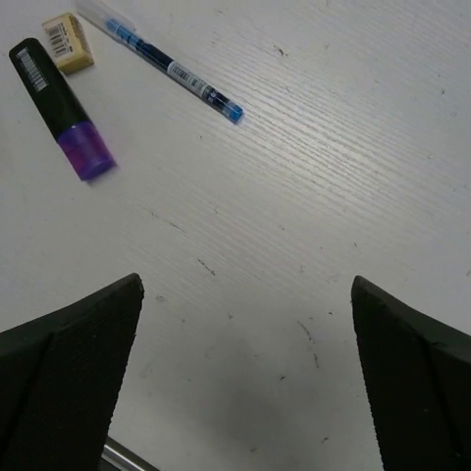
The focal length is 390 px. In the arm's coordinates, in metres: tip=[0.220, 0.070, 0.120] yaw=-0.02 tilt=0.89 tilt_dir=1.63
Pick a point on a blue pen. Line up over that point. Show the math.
Blue pen: at (110, 22)
Going straight down, the gripper lands at: (268, 265)
Offset right in the picture ≈ -0.108 m
Offset up in the picture ≈ 0.165 m
Picture right, in the arm's axes = (cos(yaw), sin(yaw)) = (cos(-0.02), sin(-0.02)) = (1.000, -0.020)
Picture up, in the arm's axes = (-sin(yaw), cos(yaw)) = (0.020, 1.000)
Move = offset right × picture right + offset up × picture up = -0.108 × (1.000, -0.020) + 0.165 × (0.020, 1.000) = (-0.105, 0.167) m
New position = tip + move = (0.220, 0.070) + (-0.105, 0.167) = (0.115, 0.237) m
Distance to move = √((-0.105)² + 0.167²) = 0.197 m
Lined up before the move (within 0.02 m)? 0.197 ≥ 0.02, so no
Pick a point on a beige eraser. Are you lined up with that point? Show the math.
Beige eraser: at (64, 31)
Going straight down, the gripper lands at: (268, 265)
Offset right in the picture ≈ -0.138 m
Offset up in the picture ≈ 0.157 m
Picture right, in the arm's axes = (cos(yaw), sin(yaw)) = (cos(-0.02), sin(-0.02)) = (1.000, -0.020)
Picture up, in the arm's axes = (-sin(yaw), cos(yaw)) = (0.020, 1.000)
Move = offset right × picture right + offset up × picture up = -0.138 × (1.000, -0.020) + 0.157 × (0.020, 1.000) = (-0.135, 0.160) m
New position = tip + move = (0.220, 0.070) + (-0.135, 0.160) = (0.085, 0.230) m
Distance to move = √((-0.135)² + 0.160²) = 0.209 m
Lined up (within 0.02 m)? 0.209 ≥ 0.02, so no
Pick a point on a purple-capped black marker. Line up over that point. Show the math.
Purple-capped black marker: at (71, 127)
Going straight down, the gripper lands at: (268, 265)
Offset right in the picture ≈ -0.131 m
Offset up in the picture ≈ 0.092 m
Picture right, in the arm's axes = (cos(yaw), sin(yaw)) = (cos(-0.02), sin(-0.02)) = (1.000, -0.020)
Picture up, in the arm's axes = (-sin(yaw), cos(yaw)) = (0.020, 1.000)
Move = offset right × picture right + offset up × picture up = -0.131 × (1.000, -0.020) + 0.092 × (0.020, 1.000) = (-0.129, 0.095) m
New position = tip + move = (0.220, 0.070) + (-0.129, 0.095) = (0.091, 0.165) m
Distance to move = √((-0.129)² + 0.095²) = 0.160 m
Lined up before the move (within 0.02 m)? 0.160 ≥ 0.02, so no
